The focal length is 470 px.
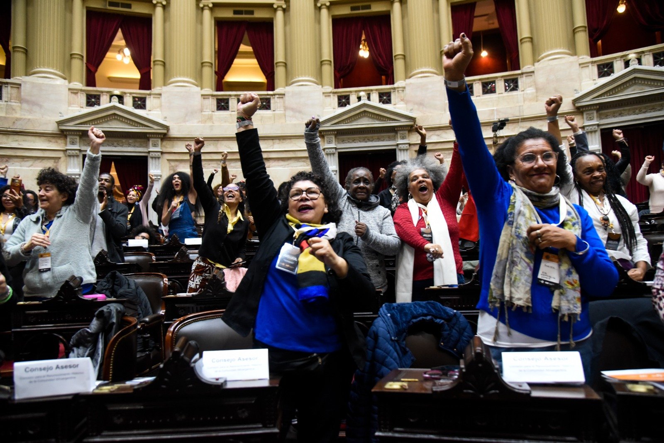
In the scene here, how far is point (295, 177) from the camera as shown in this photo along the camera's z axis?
7.06 feet

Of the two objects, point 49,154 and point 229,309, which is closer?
point 229,309

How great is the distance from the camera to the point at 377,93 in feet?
39.9

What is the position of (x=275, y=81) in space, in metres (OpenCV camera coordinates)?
(-1.53, -3.82, 12.84)

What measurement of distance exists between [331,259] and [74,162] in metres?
11.4

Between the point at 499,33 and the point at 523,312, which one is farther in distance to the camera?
the point at 499,33

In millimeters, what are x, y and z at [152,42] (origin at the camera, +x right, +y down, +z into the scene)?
(-4841, -4818, 12703)

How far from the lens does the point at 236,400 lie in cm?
142

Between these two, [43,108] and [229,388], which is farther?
[43,108]

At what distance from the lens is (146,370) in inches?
111

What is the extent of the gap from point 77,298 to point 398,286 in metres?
1.96

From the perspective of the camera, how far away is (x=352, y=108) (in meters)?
11.6

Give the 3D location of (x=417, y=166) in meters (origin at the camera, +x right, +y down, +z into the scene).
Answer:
(0.65, -0.41, 3.55)

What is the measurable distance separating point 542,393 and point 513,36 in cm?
1303

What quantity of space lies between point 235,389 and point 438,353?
3.38 ft

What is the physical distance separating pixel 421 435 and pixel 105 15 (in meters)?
14.5

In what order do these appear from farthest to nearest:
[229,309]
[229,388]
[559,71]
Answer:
1. [559,71]
2. [229,309]
3. [229,388]

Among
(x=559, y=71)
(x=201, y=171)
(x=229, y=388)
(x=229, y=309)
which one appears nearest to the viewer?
(x=229, y=388)

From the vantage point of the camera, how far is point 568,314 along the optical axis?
1.56 meters

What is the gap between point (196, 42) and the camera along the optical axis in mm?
12750

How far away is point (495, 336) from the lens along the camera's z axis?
164 cm

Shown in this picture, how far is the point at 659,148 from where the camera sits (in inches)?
412

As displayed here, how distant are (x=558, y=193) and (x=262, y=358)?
1.19 meters
